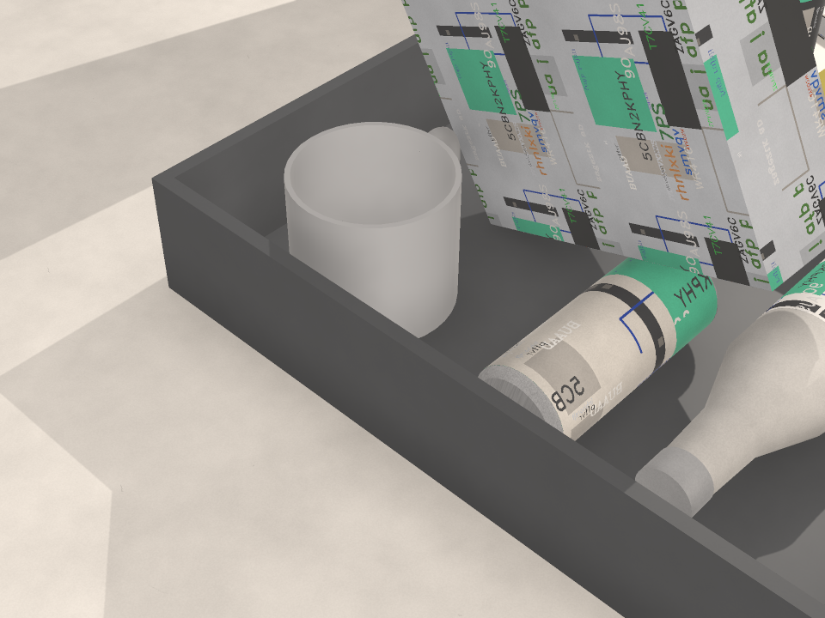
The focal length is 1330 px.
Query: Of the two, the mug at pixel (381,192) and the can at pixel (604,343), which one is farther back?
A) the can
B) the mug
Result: B
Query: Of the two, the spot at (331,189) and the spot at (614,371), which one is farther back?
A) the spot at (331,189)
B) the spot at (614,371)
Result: A
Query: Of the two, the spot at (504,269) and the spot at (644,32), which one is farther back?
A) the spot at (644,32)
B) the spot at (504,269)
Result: B
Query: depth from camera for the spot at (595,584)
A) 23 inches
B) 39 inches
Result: A
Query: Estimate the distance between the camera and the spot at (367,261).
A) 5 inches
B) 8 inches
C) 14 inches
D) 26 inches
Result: D
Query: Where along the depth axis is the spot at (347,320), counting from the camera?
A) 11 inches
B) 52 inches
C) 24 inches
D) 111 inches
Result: C
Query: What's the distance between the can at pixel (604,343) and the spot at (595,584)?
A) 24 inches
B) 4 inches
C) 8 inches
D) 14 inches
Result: B
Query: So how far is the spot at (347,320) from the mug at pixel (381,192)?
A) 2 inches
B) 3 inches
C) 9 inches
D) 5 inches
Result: D
